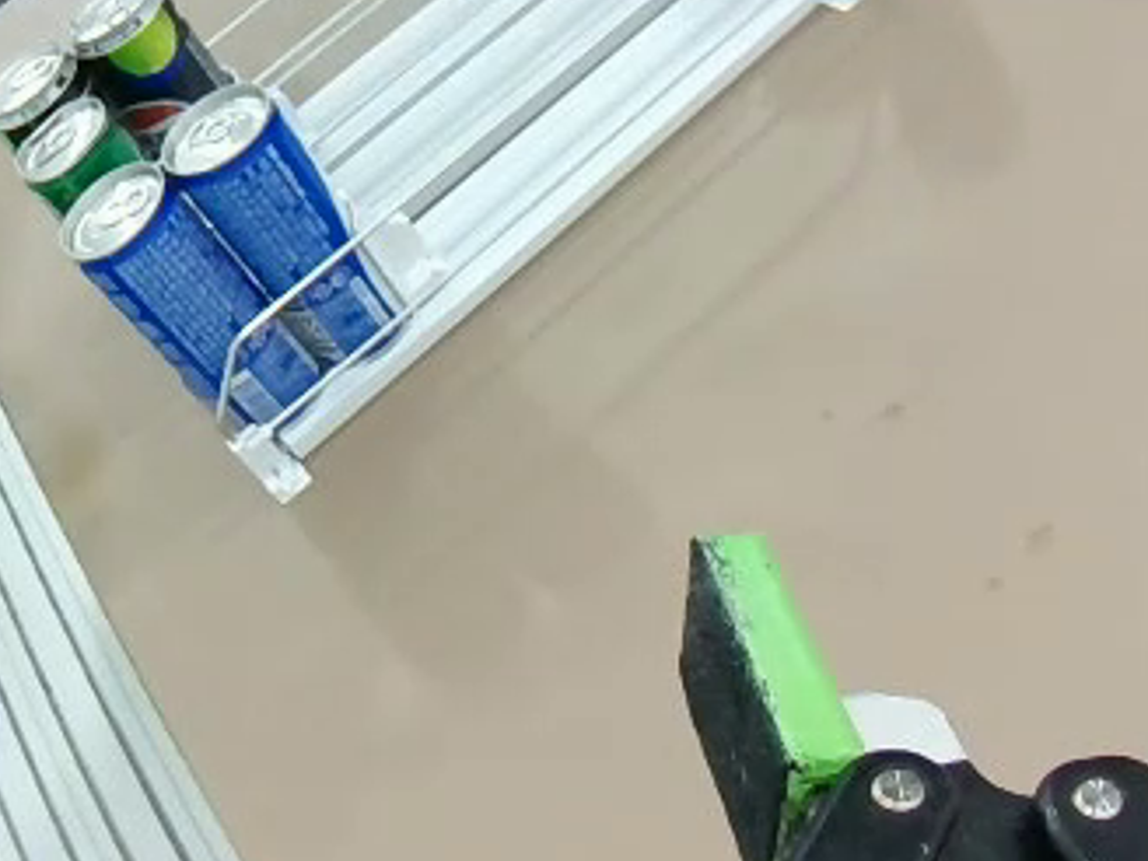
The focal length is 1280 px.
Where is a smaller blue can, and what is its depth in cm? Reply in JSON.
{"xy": [236, 159], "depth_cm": 49.4}
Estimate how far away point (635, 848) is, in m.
0.38
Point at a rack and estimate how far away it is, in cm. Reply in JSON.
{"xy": [477, 85], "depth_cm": 68.2}
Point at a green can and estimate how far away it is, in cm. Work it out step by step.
Pixel: (82, 141)
Edge pixels: (26, 184), (116, 123)
Size in pixels = sqrt((116 - 26)^2 + (184 - 123)^2) = 109 px
True size ≈ 4.9 cm
Depth = focal length * true size / size in pixels = 1280 * 4.9 / 109 = 57.5 cm
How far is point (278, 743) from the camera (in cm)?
47.3
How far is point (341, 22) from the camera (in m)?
0.80
